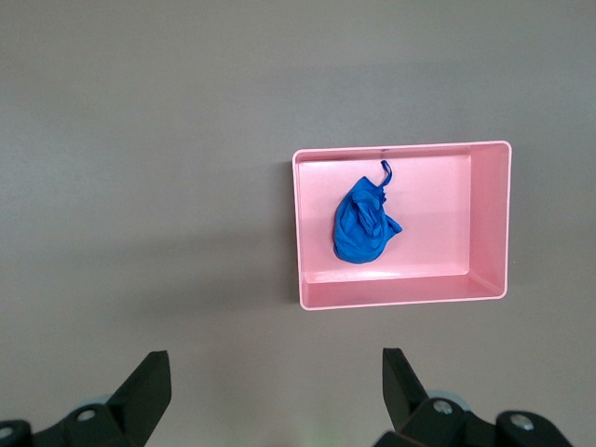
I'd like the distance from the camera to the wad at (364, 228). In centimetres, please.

around 58.4 cm

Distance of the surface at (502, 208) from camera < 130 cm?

yes

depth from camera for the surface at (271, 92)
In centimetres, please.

around 59.2 cm

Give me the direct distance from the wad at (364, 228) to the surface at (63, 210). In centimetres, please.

around 51.0 cm

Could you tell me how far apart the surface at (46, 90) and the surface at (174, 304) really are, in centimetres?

around 41.2 cm

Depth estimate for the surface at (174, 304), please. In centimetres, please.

around 63.7 cm

